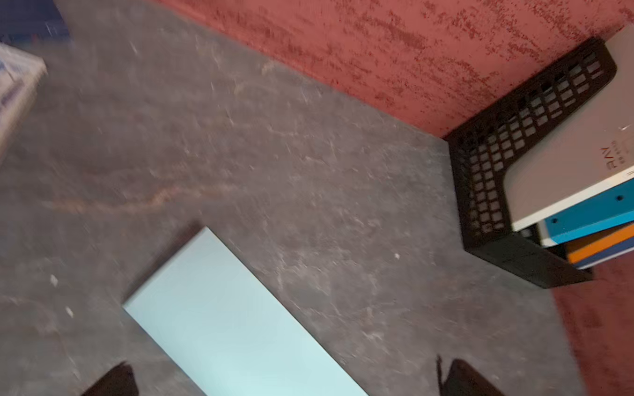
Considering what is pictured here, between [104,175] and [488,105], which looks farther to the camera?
[488,105]

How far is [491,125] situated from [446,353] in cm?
42.1

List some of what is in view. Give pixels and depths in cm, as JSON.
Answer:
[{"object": "paper", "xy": [261, 369], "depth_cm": 30.7}]

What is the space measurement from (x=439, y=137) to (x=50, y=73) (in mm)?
680

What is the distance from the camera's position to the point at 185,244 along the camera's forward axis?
1.067 ft

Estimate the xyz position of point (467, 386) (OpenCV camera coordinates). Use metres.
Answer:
(0.039, 0.046, 0.086)

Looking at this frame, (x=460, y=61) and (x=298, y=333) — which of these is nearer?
(x=298, y=333)

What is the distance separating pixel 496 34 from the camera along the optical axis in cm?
53.5

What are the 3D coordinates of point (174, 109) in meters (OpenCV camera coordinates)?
(-0.178, -0.103, 0.378)

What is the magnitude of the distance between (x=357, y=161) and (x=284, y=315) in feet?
0.922

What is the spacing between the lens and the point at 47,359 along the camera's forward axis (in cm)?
22.9

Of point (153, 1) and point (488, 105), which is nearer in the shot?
point (153, 1)

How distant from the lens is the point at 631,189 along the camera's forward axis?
0.507m

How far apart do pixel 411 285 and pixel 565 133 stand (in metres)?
0.329

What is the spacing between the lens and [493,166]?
62.3 cm

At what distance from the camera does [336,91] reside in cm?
57.5

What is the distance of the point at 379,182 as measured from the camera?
546mm

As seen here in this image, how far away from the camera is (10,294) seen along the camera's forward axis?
0.755ft
